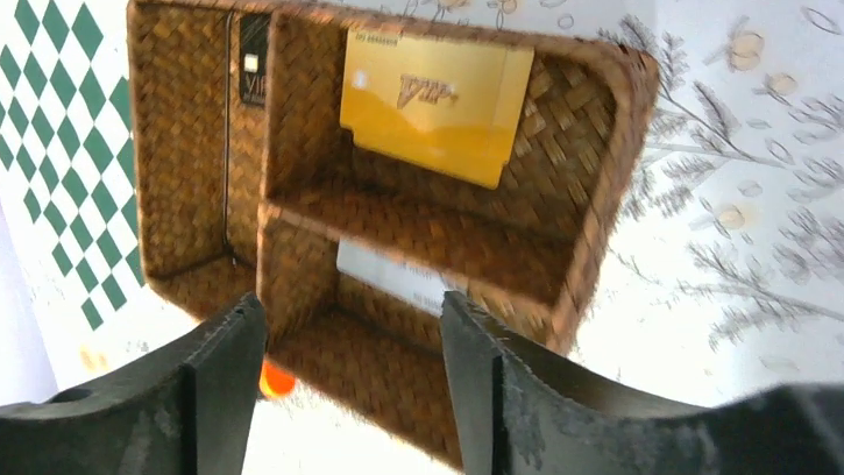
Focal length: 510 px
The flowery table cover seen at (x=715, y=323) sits 184 mm from the gripper's fingertips.
